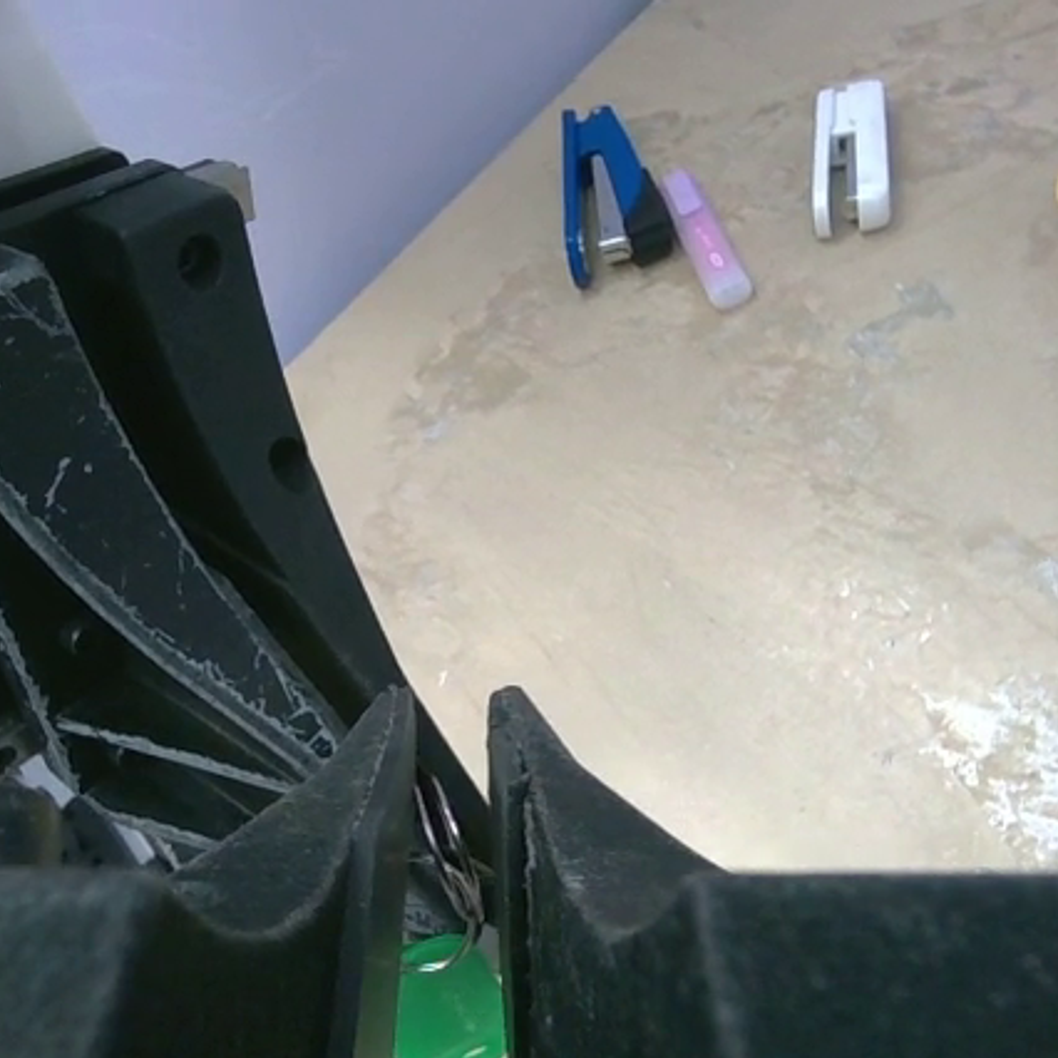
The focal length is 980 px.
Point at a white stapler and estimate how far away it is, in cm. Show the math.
Location: (853, 125)
Edge pixels: (815, 160), (887, 156)
Span in pixels = √((887 − 815)² + (160 − 156)²) = 72 px
Physical span ≈ 3.8 cm
Depth = focal length × physical span ÷ span in pixels = 980 × 3.8 ÷ 72 = 51.7 cm
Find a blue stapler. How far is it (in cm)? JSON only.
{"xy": [604, 167], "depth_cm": 63.0}
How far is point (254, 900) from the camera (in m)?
0.073
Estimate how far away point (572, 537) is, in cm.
52.5
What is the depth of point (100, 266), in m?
0.134
